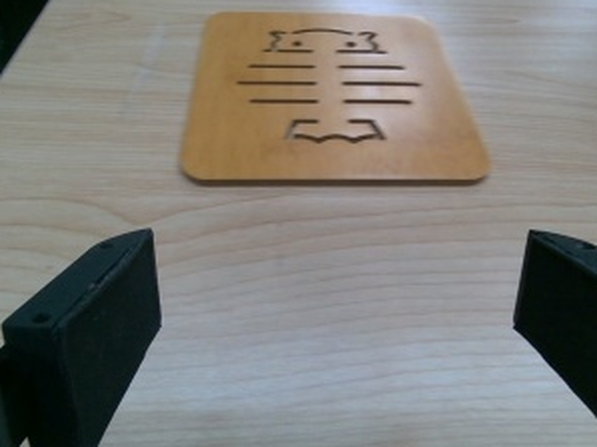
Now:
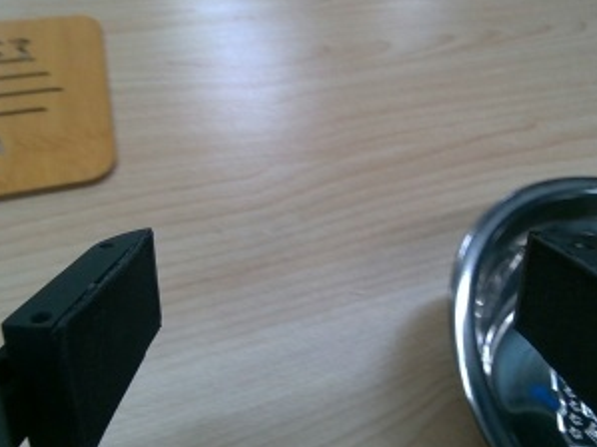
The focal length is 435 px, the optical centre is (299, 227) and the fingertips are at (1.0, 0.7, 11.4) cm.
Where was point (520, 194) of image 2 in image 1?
out of view
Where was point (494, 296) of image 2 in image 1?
out of view
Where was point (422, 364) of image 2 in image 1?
out of view
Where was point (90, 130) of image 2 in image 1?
[458, 130]
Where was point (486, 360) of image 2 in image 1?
out of view
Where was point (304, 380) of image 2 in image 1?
out of view
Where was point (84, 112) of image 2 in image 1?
[447, 111]
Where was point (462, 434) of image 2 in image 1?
out of view
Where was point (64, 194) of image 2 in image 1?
[447, 189]
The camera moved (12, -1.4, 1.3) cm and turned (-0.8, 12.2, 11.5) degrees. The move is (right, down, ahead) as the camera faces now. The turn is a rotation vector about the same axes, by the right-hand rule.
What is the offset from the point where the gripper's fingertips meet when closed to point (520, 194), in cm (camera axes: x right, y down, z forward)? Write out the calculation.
In image 1: out of view, so can't triangulate
Estimated depth ≈ 14.6 cm
Right of the camera = (x - centre x) * depth / focal length = (520 - 299) * 14.6 / 435 = 7.4 cm
Down from the camera = (y - centre y) * depth / focal length = (194 - 227) * 14.6 / 435 = -1.1 cm
From the fingertips = (right, down, depth) - fingertips = (7.4, -1.1, 14.6) - (1.0, 0.7, 11.4) = (6.4, -1.8, 3.2) cm
If I closed now, would that point be between the fingertips? no
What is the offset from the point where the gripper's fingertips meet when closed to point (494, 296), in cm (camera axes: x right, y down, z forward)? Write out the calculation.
In image 1: out of view, so can't triangulate
Estimated depth ≈ 14.6 cm
Right of the camera = (x - centre x) * depth / focal length = (494 - 299) * 14.6 / 435 = 6.5 cm
Down from the camera = (y - centre y) * depth / focal length = (296 - 227) * 14.6 / 435 = 2.3 cm
From the fingertips = (right, down, depth) - fingertips = (6.5, 2.3, 14.6) - (1.0, 0.7, 11.4) = (5.5, 1.6, 3.2) cm
If I closed now, would that point be between the fingertips? no
